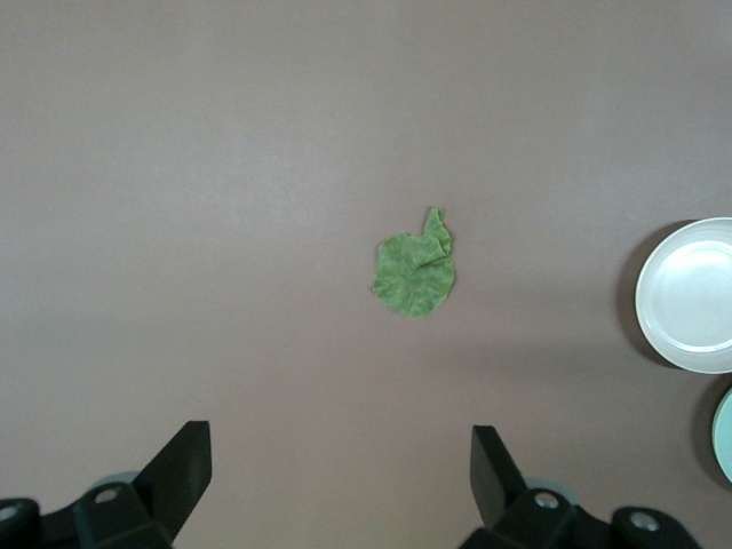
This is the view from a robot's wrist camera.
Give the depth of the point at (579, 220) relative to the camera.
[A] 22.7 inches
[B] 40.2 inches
A
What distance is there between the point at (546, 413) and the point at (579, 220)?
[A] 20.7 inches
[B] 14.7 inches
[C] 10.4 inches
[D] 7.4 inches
C
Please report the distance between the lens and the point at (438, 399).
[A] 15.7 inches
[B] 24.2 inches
B
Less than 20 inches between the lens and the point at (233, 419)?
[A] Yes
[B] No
B
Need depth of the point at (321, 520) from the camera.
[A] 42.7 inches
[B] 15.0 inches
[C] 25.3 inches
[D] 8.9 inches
C
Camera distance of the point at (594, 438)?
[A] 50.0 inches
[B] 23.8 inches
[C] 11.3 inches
B
